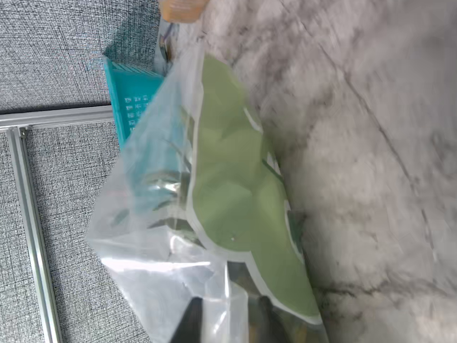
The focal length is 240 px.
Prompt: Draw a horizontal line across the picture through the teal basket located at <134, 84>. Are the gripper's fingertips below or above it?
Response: Below.

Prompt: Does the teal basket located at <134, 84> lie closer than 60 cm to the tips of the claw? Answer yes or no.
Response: Yes.

